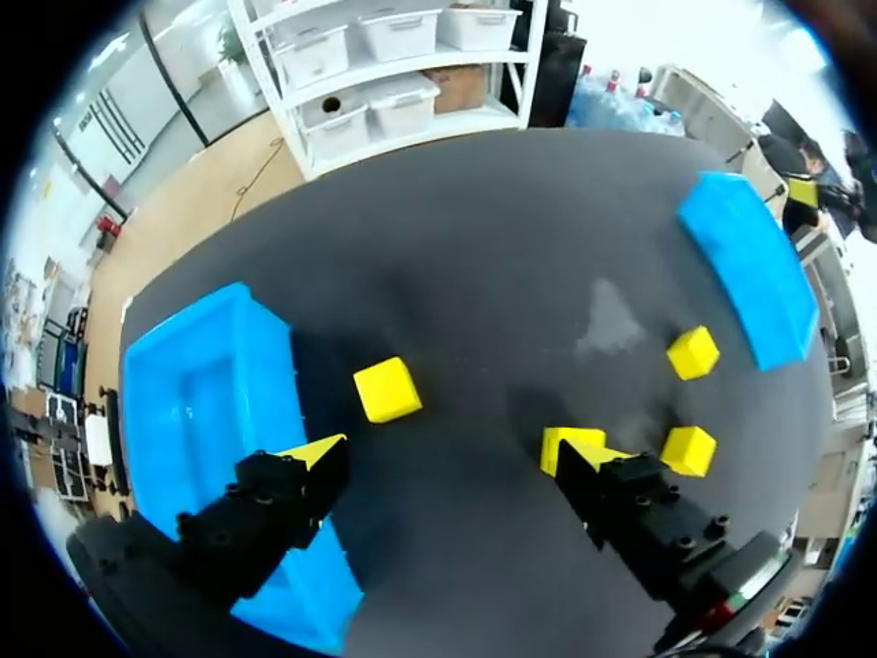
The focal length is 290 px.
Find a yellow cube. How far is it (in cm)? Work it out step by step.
Pixel: (388, 394)
Endpoints: (376, 365), (397, 417)
Size in the image = √((397 − 376)² + (417 − 365)²) = 56 px
Actual size ≈ 3.3 cm
Distance = focal length × actual size / size in the image = 290 × 3.3 / 56 = 17.1 cm
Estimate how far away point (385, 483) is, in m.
0.17
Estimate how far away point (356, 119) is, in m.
0.92
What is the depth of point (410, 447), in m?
0.18
